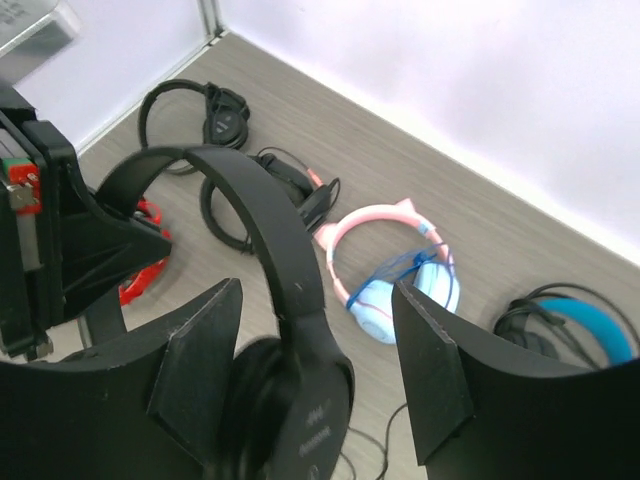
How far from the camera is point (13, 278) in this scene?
0.473 feet

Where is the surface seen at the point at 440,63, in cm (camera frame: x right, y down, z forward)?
(17.5, -25.9, 57.3)

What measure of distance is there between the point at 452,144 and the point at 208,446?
0.66m

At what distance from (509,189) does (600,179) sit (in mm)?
131

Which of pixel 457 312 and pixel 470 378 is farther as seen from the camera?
pixel 457 312

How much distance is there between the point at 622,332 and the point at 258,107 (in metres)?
0.66

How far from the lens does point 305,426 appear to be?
0.14m

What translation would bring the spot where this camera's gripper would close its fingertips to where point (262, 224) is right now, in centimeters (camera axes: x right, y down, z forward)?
(-1.8, -2.3, -1.3)

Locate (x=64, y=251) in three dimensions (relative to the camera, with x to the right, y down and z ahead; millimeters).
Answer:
(-119, 6, 179)

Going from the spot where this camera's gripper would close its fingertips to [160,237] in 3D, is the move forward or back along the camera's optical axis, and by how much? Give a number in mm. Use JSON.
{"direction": "forward", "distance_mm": 88}

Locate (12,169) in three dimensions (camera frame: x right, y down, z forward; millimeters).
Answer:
(-101, -23, 127)

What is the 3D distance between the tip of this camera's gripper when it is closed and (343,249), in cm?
44.9

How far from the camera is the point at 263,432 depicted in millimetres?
124

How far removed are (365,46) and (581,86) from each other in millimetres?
315

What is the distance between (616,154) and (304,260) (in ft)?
1.85

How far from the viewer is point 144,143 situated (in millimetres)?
626

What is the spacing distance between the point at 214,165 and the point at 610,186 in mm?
620

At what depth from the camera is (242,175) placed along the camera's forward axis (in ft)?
0.48

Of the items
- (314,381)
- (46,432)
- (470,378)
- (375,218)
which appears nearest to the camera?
(46,432)

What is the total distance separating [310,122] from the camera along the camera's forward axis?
691 millimetres

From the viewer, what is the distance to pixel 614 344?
20.91 inches

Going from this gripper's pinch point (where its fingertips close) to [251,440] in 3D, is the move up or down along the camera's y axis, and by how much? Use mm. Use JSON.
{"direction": "down", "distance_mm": 45}

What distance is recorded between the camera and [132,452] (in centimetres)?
6.9

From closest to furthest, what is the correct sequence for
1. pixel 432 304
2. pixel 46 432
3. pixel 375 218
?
1. pixel 46 432
2. pixel 432 304
3. pixel 375 218

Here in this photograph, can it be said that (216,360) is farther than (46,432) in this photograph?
Yes

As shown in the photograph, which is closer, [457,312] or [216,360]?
[216,360]

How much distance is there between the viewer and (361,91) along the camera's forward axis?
70.3 cm
